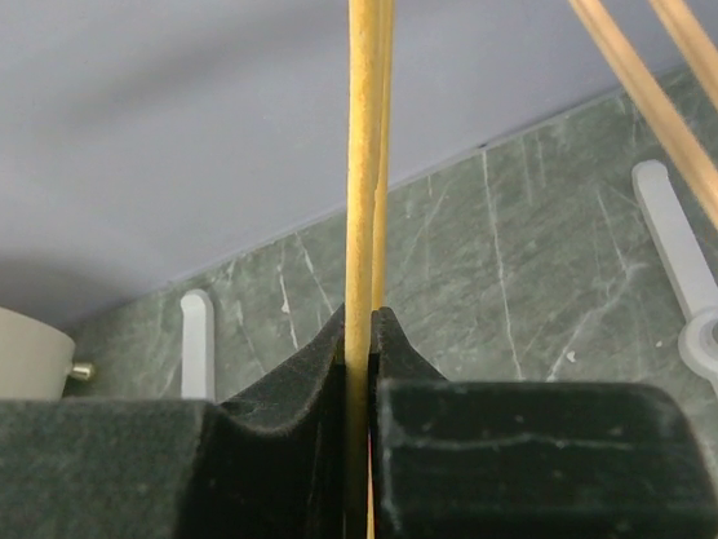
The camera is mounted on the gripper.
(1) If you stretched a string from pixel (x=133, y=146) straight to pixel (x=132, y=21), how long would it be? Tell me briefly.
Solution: Approximately 124 mm.
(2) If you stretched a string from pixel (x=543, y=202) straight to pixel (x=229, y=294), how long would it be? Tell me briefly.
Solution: Approximately 376 mm.
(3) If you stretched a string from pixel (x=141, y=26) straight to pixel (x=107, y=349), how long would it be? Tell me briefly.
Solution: Approximately 412 mm.
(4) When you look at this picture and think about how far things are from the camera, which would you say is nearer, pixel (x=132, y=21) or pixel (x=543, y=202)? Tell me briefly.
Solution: Pixel (x=132, y=21).
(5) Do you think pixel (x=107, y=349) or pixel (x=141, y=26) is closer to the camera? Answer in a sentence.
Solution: Pixel (x=141, y=26) is nearer the lens.
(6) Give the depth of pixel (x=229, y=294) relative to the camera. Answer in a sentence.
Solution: The depth is 617 mm.
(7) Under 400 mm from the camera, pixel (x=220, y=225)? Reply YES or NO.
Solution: NO
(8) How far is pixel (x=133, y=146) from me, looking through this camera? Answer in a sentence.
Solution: I'd say 470 mm.
